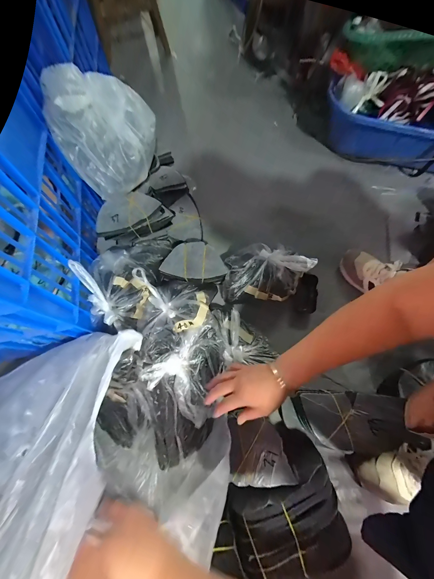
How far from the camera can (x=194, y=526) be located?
29.5 centimetres

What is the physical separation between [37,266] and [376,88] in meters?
1.028

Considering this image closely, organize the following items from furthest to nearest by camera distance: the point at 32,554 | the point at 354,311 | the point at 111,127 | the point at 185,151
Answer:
1. the point at 185,151
2. the point at 111,127
3. the point at 354,311
4. the point at 32,554

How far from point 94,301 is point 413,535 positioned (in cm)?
54.9

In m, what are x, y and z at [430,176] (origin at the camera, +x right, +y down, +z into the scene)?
(0.671, -0.355, 0.676)

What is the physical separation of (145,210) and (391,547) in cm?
65.9

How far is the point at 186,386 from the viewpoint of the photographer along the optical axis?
1.467ft

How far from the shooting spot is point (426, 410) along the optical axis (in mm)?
317

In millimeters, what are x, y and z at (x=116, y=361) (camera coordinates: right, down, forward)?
(-156, 112, 334)

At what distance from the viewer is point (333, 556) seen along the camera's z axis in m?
0.335

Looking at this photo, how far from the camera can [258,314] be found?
1.792ft

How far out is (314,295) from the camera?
0.553 meters

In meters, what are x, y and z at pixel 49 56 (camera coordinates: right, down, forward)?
(-0.367, -0.510, 0.472)

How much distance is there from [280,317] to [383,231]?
0.420 m

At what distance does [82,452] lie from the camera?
24.2 cm

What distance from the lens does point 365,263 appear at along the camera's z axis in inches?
21.63

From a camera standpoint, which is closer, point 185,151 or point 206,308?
point 206,308

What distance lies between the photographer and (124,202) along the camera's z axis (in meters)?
0.543

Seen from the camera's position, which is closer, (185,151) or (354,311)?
(354,311)

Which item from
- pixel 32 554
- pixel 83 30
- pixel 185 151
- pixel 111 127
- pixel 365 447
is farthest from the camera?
pixel 185 151

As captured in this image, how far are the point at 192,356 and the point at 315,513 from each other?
323 millimetres

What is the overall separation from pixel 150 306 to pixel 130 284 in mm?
66
